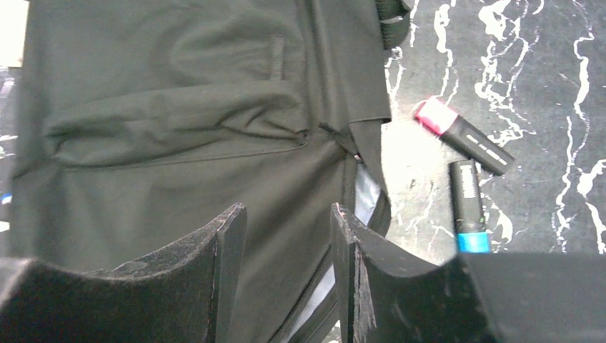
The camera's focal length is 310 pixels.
Prompt: Width of the pink-capped marker please. [cm] Roughly is fine. Don't use digits.
Response: three centimetres

Prompt: Guess the length of the pink-capped marker. [cm] Roughly is fine. Don't use digits.
Response: eleven centimetres

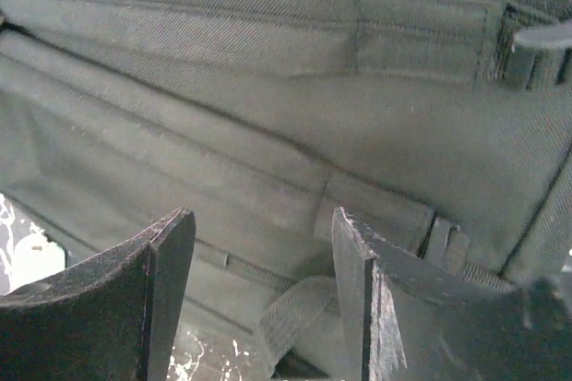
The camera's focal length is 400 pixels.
Prompt: Width of the webbing strap please. [cm] Roughly is fine. Don't use digits.
Response: two centimetres

